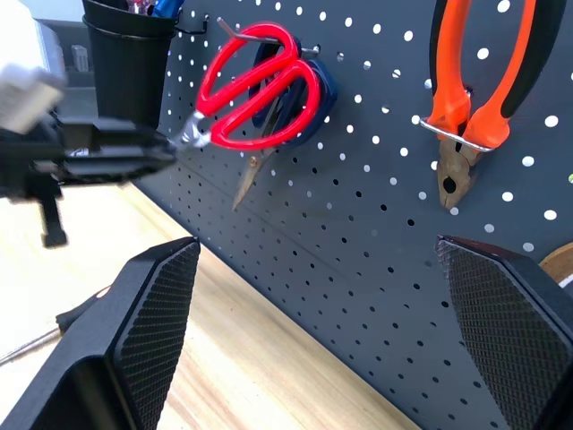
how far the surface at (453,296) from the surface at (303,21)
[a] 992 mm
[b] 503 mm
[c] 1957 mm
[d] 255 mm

d

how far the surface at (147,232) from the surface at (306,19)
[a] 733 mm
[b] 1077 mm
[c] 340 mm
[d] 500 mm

c

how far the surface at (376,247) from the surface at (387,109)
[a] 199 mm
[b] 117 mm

b

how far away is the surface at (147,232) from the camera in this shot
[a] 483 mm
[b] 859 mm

a

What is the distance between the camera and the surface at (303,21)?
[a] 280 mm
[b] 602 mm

a

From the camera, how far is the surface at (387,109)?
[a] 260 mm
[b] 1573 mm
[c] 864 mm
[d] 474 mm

a

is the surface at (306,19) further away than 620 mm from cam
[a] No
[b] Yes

a

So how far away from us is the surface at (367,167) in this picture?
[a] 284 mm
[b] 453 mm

a

